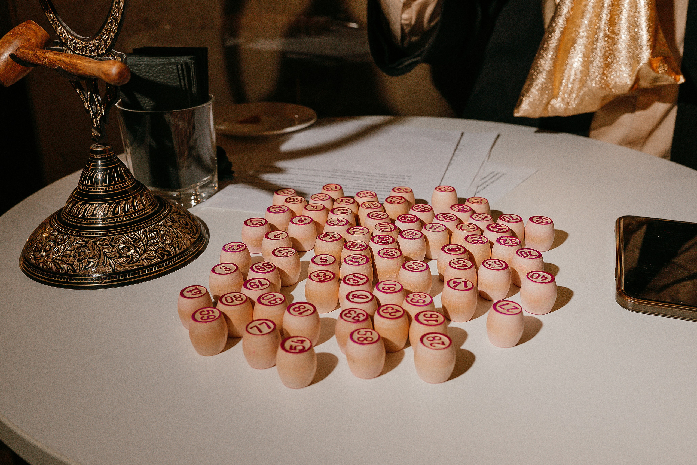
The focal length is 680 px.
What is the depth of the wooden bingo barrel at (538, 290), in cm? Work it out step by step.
Edge pixels: (538, 270), (538, 314)
Actual size: about 2.9 cm
Apparent size = 314 - 270 = 44 px
Distance = focal length * actual size / apparent size = 680 * 2.9 / 44 = 44.8 cm
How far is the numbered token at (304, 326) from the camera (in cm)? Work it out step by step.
Edge pixels: (312, 304), (312, 344)
Actual size: about 2.6 cm
Apparent size = 344 - 304 = 40 px
Distance = focal length * actual size / apparent size = 680 * 2.6 / 40 = 44.2 cm
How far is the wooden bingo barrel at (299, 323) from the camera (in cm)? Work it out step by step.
Edge pixels: (312, 303), (312, 344)
Actual size: about 2.5 cm
Apparent size = 344 - 303 = 41 px
Distance = focal length * actual size / apparent size = 680 * 2.5 / 41 = 41.5 cm
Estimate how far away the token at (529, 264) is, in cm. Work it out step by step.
Edge pixels: (520, 248), (520, 286)
Actual size: about 2.7 cm
Apparent size = 286 - 248 = 38 px
Distance = focal length * actual size / apparent size = 680 * 2.7 / 38 = 48.3 cm
